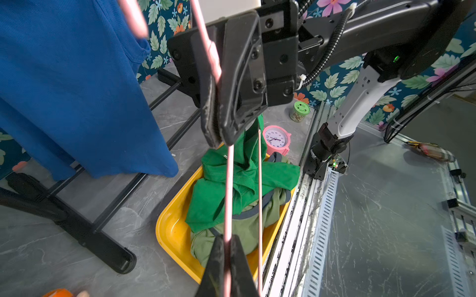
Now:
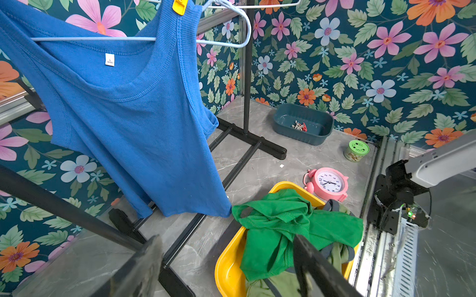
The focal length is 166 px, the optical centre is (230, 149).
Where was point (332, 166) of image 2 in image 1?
[278, 125]
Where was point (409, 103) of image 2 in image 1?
[344, 69]
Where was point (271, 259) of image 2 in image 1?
[217, 209]
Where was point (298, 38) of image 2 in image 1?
out of view
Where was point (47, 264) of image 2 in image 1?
out of view
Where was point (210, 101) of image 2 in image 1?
[154, 49]
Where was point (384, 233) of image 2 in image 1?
[314, 180]
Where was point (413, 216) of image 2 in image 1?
[336, 165]
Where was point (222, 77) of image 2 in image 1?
[168, 20]
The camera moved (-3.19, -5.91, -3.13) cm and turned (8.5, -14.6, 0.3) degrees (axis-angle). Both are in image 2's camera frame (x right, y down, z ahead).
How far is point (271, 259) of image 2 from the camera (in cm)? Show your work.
In image 1: (217, 209)
Lens distortion: small, but non-square pixels can throw off triangulation
Estimated depth ≈ 40.1 cm
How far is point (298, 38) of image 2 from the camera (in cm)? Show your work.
In image 1: out of view, so can't triangulate
Estimated depth ≈ 72.7 cm
